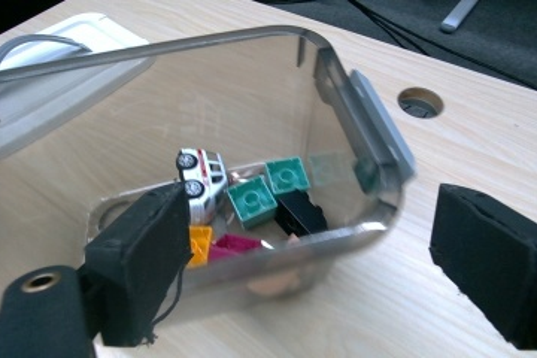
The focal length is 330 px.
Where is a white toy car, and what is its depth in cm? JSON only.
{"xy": [200, 179], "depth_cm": 25.6}
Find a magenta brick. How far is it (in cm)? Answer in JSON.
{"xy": [234, 245], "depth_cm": 24.5}
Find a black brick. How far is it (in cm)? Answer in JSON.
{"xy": [302, 214], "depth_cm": 24.7}
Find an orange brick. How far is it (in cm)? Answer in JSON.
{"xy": [199, 245], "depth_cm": 24.6}
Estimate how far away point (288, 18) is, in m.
0.460
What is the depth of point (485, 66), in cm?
135.9
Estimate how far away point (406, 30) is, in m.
1.511
